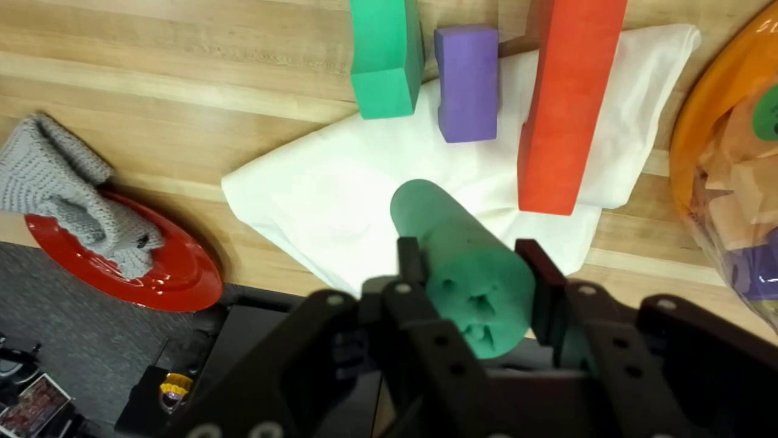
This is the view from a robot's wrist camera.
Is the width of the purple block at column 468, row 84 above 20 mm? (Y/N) Y.
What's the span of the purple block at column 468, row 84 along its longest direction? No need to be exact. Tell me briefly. About 77 mm.
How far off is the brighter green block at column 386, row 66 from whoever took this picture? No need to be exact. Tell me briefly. Roughly 284 mm from the viewpoint.
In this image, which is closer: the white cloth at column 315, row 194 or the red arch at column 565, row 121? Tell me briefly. The red arch is in front.
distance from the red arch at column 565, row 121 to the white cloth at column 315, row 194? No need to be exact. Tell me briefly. roughly 243 mm
